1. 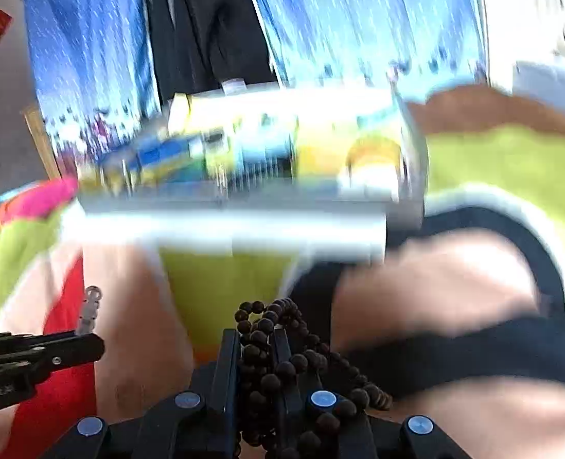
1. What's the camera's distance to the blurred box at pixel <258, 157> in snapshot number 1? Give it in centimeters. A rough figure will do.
26 cm
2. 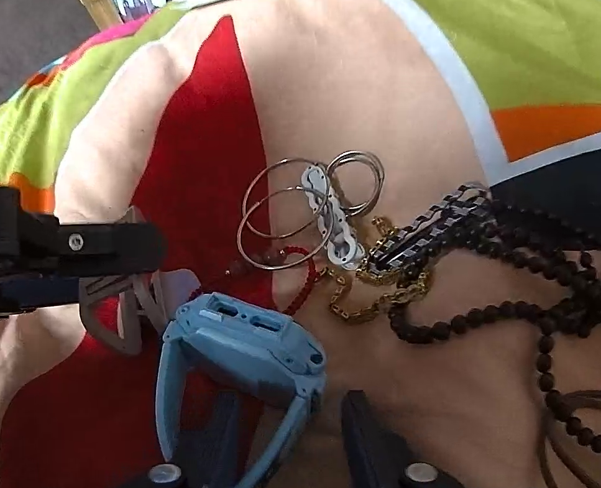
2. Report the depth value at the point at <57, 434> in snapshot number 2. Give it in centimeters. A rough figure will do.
12 cm
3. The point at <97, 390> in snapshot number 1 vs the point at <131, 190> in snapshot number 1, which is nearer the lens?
the point at <97, 390> in snapshot number 1
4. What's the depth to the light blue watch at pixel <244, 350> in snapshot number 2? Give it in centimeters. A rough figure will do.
11 cm
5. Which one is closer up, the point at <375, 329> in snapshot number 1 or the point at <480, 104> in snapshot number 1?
the point at <375, 329> in snapshot number 1
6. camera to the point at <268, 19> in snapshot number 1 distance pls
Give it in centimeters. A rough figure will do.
77 cm
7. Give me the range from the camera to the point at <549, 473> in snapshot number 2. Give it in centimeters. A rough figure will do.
8 cm
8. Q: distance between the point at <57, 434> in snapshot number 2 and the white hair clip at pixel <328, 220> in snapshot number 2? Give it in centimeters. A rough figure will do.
15 cm
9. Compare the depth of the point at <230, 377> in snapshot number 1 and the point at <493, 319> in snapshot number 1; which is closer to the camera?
the point at <230, 377> in snapshot number 1
